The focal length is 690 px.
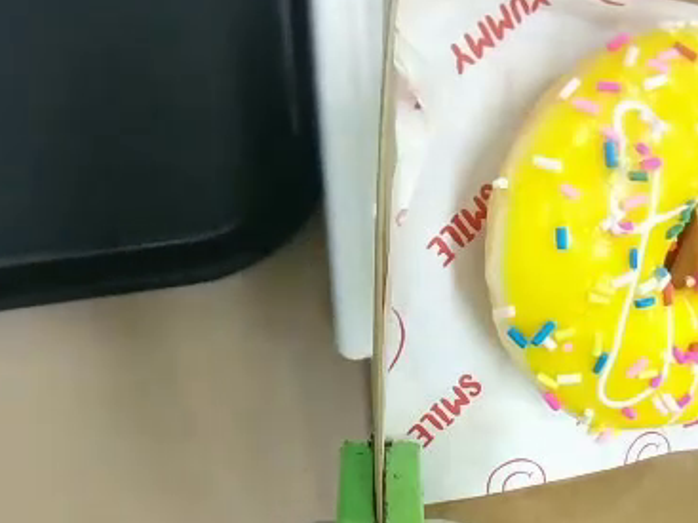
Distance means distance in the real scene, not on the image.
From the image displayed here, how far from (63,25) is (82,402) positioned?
0.477 feet

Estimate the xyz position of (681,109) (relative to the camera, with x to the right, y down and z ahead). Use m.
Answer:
(0.055, -0.026, 0.104)

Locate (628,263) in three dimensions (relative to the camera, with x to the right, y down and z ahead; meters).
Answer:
(0.047, 0.000, 0.108)

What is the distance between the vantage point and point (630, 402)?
12.1 centimetres

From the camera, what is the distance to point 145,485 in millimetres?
277

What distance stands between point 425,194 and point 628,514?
96 mm

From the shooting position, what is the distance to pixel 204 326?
0.270 meters

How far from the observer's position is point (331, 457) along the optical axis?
30.0 cm

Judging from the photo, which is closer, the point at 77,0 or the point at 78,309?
the point at 77,0

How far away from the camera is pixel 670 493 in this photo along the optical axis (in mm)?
159

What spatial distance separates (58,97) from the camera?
0.767 feet

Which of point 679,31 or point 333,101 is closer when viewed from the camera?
point 679,31

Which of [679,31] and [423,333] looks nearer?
[679,31]

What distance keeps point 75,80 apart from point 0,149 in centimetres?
3.8

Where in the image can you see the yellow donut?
(662, 257)

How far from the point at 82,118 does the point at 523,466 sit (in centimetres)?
19.2

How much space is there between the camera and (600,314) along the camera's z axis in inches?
4.40

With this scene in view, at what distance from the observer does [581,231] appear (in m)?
0.107
